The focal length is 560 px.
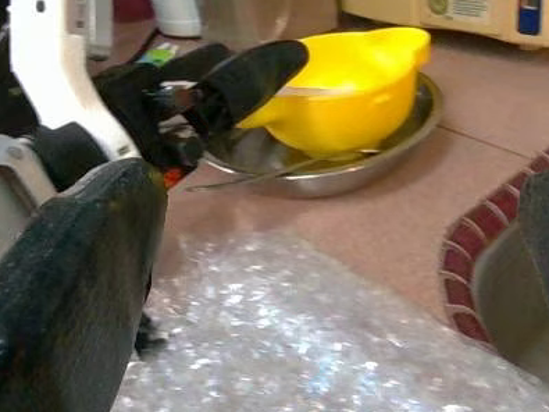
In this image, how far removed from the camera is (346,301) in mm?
210

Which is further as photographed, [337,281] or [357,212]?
[357,212]

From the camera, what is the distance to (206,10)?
530mm

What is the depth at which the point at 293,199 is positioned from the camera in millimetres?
340

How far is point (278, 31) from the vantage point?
496 mm

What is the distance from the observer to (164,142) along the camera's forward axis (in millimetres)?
262

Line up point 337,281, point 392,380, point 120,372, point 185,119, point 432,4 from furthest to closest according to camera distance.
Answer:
point 432,4
point 185,119
point 337,281
point 392,380
point 120,372

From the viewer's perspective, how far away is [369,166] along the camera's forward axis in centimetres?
32.0

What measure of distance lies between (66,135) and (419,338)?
6.41 inches

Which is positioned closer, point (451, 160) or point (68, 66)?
point (68, 66)

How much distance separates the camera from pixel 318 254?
23.2 cm

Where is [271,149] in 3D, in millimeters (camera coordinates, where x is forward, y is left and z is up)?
(372, 1, 38)

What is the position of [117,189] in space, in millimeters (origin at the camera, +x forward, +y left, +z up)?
(86, 24, 3)

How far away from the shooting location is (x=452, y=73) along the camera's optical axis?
43.4cm

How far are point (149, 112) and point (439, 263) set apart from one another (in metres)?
0.158

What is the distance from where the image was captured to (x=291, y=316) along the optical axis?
0.214 meters

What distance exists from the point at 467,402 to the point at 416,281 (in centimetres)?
10.2

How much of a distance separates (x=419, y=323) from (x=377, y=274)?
0.083m

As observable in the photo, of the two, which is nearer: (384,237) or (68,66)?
(68,66)

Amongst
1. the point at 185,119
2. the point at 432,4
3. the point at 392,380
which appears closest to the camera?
the point at 392,380

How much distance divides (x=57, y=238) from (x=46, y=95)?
0.622 feet

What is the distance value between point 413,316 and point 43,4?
195 millimetres

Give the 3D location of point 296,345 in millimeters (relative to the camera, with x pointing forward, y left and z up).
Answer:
(205, -8, -50)
